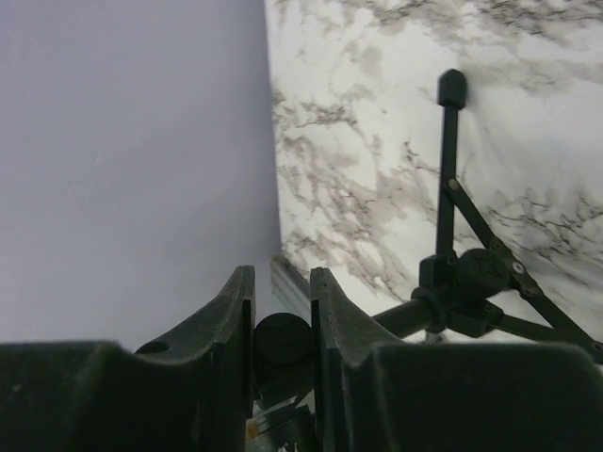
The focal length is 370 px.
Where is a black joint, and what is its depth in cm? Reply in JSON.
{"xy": [453, 82], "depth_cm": 20.3}
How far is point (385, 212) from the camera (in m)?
0.303
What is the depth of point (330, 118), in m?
0.347
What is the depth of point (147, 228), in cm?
49.7
